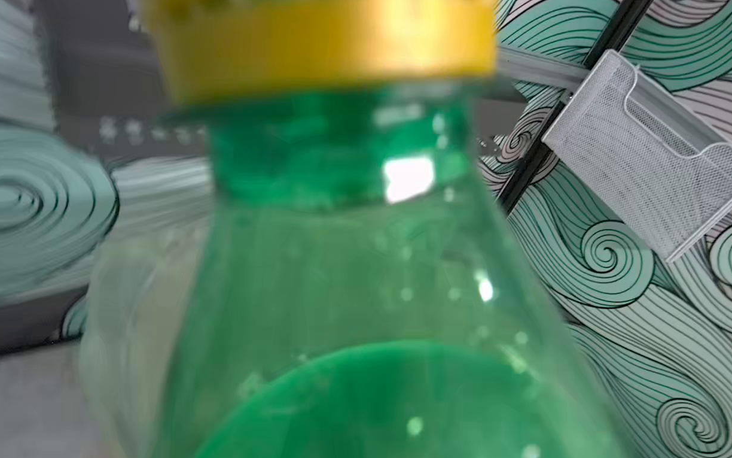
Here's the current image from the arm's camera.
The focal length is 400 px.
(1) whats closer to the camera the point at (x=614, y=139) or the point at (x=580, y=232)
Solution: The point at (x=614, y=139), by the look of it.
(2) The point at (x=683, y=220) is how far from the point at (x=716, y=12)?
Solution: They're about 271 mm apart.
(3) Please tell me the depth of the point at (x=586, y=338) as seen from the camera.
Solution: About 734 mm.
(4) Say the depth of the point at (x=68, y=60).
Solution: Looks like 222 mm.
